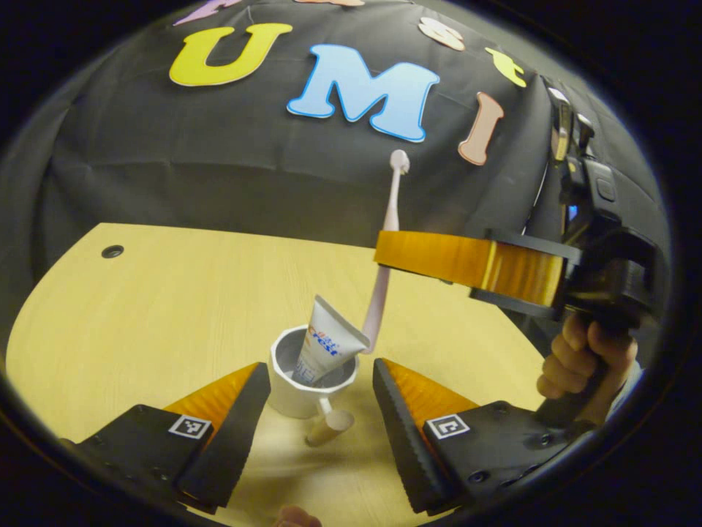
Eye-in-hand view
distance the wooden desktop located at 163,307 and point 227,111
Use a full sentence.
distance from the wooden desktop located at 163,307 to point 227,111 is roughly 47.0 centimeters

camera to the wooden desktop located at 163,307 longer than camera to point 227,111? Return a boolean.
false

Say the depth of point 203,250. Use a full sentence.
Along the camera's viewing axis, point 203,250 is 43.0 centimeters out.

depth check: point 426,427 vs point 238,364, which is farther
Use a full sentence.
Of point 426,427 and point 238,364, the one sitting further away is point 238,364.

Which is closest to the camera between point 455,227 and point 418,183? Use a full sentence.
Out of point 455,227 and point 418,183, closest to the camera is point 418,183.

Can you tell how far point 464,233 is from the camera? Use a full sentence.
By my estimate, point 464,233 is 75.8 centimeters from the camera.

How far are point 426,427 and point 455,227 from each other? Use a full sentence.
Point 426,427 and point 455,227 are 77.6 centimeters apart.

